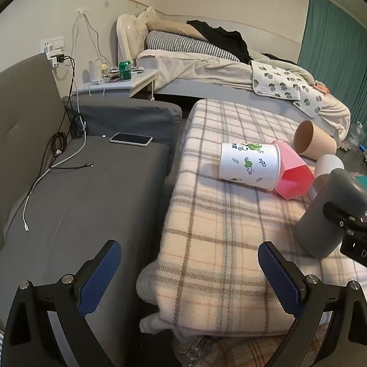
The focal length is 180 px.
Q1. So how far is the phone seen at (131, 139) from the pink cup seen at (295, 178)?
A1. 23.6 inches

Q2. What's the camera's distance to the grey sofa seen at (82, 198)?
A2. 18.0 inches

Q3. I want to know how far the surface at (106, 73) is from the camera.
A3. 35.5 inches

